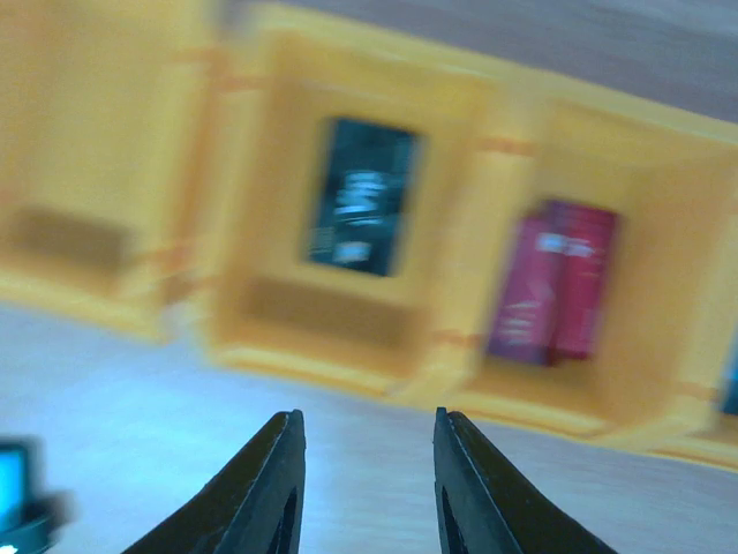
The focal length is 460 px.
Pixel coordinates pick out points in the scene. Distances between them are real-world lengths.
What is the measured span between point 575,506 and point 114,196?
35.8 cm

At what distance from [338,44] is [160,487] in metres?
0.28

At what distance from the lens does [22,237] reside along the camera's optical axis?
0.880 ft

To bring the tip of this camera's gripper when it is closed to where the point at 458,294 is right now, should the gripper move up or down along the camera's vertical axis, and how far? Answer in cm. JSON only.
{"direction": "up", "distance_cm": 2.4}

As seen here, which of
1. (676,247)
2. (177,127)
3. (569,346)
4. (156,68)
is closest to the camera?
(177,127)

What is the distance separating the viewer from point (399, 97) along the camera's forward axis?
247 mm

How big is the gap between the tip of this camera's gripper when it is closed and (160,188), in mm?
154

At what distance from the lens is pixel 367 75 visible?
227 mm

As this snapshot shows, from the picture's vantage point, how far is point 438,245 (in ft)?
0.90

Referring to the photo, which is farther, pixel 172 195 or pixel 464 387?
pixel 464 387

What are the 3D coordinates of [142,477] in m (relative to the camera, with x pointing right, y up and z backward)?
(-0.145, -0.132, -0.291)

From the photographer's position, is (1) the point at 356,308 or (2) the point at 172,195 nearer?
(2) the point at 172,195

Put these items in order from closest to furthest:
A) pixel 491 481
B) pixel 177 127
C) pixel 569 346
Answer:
pixel 491 481, pixel 177 127, pixel 569 346

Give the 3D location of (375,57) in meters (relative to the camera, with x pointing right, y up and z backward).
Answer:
(0.004, 0.096, -0.199)

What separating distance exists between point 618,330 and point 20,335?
0.36 m

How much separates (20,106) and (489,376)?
0.32 meters

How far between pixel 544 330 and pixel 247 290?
18.3cm

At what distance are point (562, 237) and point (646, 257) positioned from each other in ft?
0.15

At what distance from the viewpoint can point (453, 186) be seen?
269mm

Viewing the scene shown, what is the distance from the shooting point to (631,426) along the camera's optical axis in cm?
23.9

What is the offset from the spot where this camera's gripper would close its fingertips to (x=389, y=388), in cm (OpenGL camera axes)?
(1.2, -2.7, -14.5)

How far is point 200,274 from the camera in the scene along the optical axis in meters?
0.22

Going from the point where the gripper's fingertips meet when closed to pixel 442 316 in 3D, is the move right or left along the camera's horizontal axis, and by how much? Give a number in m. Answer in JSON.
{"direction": "right", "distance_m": 0.034}

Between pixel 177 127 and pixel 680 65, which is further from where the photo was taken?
pixel 680 65

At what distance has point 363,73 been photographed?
0.23 m

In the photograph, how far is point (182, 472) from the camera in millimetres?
292

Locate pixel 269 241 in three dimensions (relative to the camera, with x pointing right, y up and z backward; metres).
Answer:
(-0.057, 0.019, -0.270)
